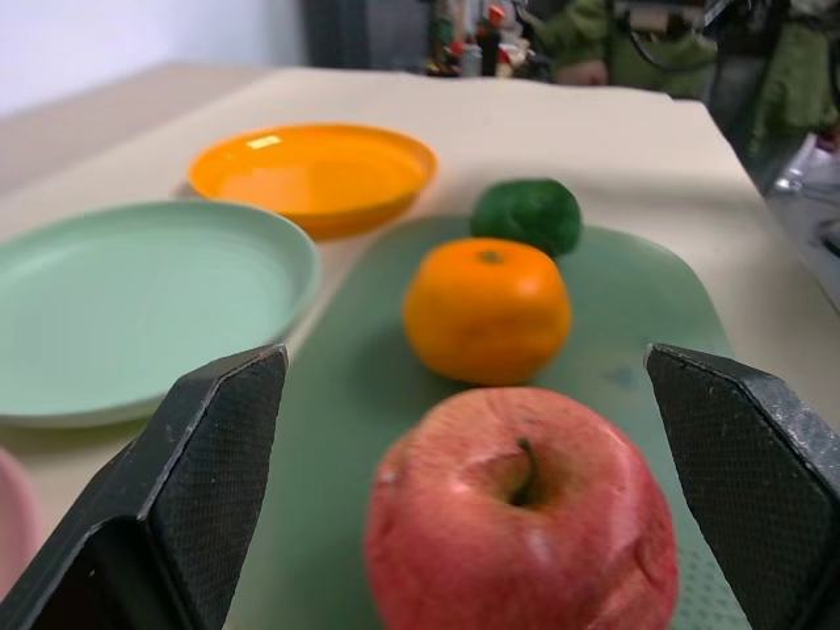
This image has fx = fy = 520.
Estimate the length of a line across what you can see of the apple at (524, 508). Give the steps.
Actual size ≈ 7.1 cm
Opposite edges: (370, 508), (670, 508)
Size in the image = 670 − 370 = 300 px
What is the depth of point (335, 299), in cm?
29.2
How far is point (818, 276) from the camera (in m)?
0.306
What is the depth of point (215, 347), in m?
0.258
